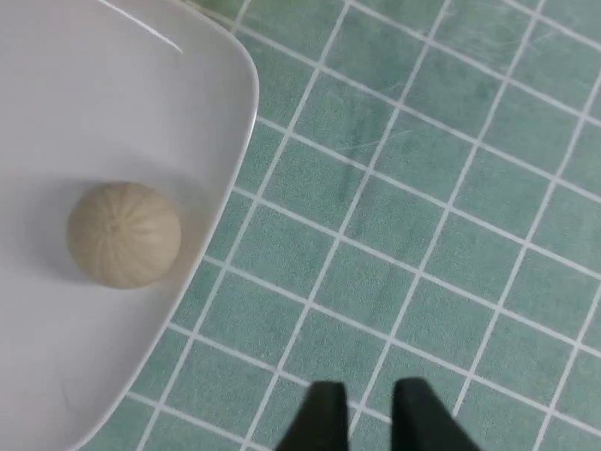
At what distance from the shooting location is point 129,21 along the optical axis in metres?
0.357

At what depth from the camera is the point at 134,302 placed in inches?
13.85

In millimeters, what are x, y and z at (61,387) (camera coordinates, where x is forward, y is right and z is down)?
(347, -120, 82)

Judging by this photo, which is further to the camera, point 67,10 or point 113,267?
point 67,10

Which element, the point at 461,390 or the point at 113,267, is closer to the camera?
the point at 113,267

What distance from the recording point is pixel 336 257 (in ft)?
1.200

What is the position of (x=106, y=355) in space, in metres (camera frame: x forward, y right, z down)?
(0.348, -0.098, 0.066)

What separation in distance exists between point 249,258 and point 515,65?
0.183 m

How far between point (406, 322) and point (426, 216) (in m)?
0.058

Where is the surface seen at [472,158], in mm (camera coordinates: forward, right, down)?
(374, 95, -37)

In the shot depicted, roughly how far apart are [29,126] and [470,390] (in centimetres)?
26.8

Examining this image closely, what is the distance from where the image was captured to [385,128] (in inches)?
14.70

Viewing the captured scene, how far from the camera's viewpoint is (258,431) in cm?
35.5

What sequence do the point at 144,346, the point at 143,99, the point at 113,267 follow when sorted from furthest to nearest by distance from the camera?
1. the point at 143,99
2. the point at 144,346
3. the point at 113,267

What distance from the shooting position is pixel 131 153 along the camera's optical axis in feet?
1.182

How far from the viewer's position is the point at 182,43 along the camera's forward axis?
356 millimetres

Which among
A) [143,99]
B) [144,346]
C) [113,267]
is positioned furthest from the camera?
[143,99]

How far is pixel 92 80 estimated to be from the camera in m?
0.362

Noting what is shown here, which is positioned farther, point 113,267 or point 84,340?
point 84,340

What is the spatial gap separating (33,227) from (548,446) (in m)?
0.294

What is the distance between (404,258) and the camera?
36.7 cm

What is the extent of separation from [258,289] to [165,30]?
5.54 inches

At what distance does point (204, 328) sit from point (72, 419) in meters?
0.077
